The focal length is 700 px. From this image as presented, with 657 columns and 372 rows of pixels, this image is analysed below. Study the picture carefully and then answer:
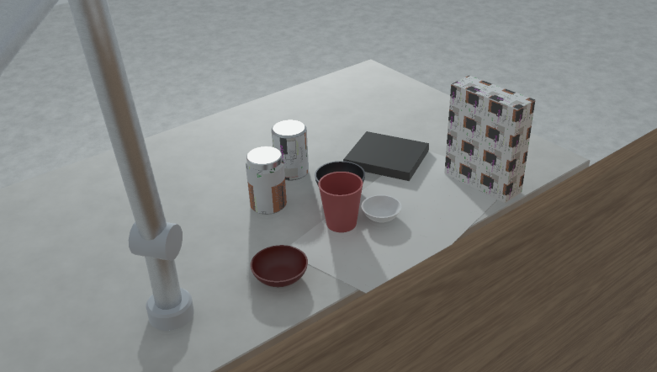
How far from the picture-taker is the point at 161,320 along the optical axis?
3.651 ft

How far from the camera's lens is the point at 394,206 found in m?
1.376

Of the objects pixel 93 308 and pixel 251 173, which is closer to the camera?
pixel 93 308

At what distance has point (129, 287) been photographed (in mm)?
1221

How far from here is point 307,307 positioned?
3.824ft

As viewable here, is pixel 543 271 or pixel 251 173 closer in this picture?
pixel 543 271

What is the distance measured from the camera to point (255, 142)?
1631mm

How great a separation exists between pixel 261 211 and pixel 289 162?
0.453 ft

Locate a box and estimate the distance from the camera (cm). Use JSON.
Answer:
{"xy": [388, 155], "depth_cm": 152.4}

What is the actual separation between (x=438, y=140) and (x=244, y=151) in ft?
1.467

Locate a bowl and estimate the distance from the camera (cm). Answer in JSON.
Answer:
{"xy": [381, 208], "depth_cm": 138.6}

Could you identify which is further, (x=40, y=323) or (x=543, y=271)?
(x=40, y=323)

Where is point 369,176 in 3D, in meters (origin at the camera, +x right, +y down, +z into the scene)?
(0.088, -0.021, 1.496)

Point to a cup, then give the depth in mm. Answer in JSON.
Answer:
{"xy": [341, 206], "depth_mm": 1288}

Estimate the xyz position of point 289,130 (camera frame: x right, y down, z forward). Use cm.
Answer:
(-8.0, -11.4, 144.6)

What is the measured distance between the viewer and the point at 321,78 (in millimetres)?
1914

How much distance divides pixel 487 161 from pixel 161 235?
67.2 centimetres

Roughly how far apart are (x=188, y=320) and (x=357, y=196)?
0.377 meters

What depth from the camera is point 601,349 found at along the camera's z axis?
1063mm

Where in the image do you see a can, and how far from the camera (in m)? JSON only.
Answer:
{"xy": [292, 147], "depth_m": 1.443}

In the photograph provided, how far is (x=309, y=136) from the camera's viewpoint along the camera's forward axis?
1.647 metres
